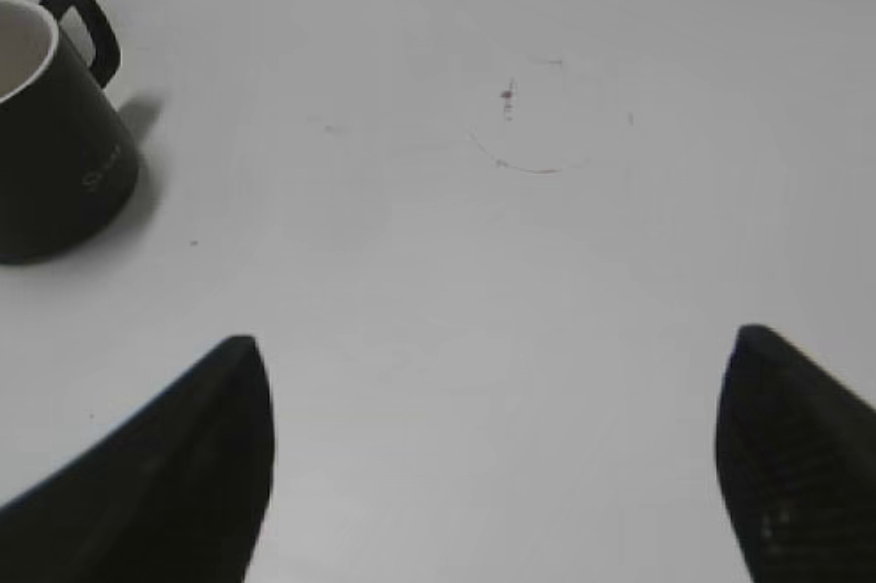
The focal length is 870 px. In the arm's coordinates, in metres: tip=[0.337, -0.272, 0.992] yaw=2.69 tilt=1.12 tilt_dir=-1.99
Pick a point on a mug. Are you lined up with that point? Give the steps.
Mug: at (27, 130)
Going straight down, the gripper lands: below the picture
Offset right in the picture ≈ -0.194 m
Offset up in the picture ≈ 0.197 m
Picture right, in the arm's axes = (cos(yaw), sin(yaw)) = (cos(2.69), sin(2.69)) = (-0.900, 0.436)
Picture up, in the arm's axes = (-sin(yaw), cos(yaw)) = (-0.436, -0.900)
Move = offset right * picture right + offset up * picture up = -0.194 * (-0.900, 0.436) + 0.197 * (-0.436, -0.900) = (0.089, -0.262) m
New position = tip + move = (0.337, -0.272) + (0.089, -0.262) = (0.426, -0.534) m
Distance to move = sqrt(0.089^2 + (-0.262)^2) = 0.277 m
Lined up (within 0.02 m)? 0.277 >= 0.02, so no
